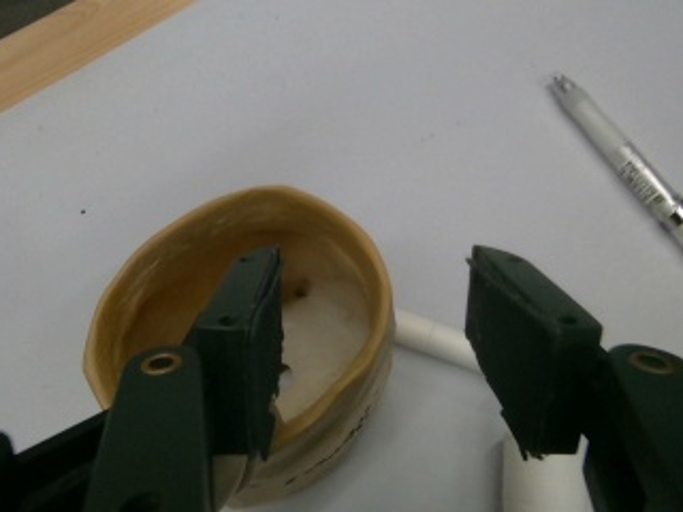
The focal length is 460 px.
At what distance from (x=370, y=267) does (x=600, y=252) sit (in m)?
0.13

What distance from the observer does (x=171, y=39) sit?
273mm

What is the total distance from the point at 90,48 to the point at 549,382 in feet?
1.14

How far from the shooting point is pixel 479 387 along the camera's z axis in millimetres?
178

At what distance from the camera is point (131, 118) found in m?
0.25

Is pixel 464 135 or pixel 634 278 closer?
pixel 634 278

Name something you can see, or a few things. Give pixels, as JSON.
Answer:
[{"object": "cup", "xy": [329, 329]}]

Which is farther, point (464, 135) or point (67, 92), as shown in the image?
point (67, 92)

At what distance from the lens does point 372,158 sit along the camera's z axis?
8.95 inches

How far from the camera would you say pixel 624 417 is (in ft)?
0.20

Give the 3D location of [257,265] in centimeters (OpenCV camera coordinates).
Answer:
(-1.7, 0.2, 9.3)

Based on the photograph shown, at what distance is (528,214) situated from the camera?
8.25 inches

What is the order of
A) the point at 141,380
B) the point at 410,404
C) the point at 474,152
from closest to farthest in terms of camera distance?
the point at 141,380
the point at 410,404
the point at 474,152

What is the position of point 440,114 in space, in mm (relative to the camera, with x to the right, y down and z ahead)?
(50, -72, 237)

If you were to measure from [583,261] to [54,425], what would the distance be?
22.7 cm

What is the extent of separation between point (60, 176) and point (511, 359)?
236 millimetres

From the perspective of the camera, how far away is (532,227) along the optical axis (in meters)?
0.21

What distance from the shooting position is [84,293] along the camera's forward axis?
203mm
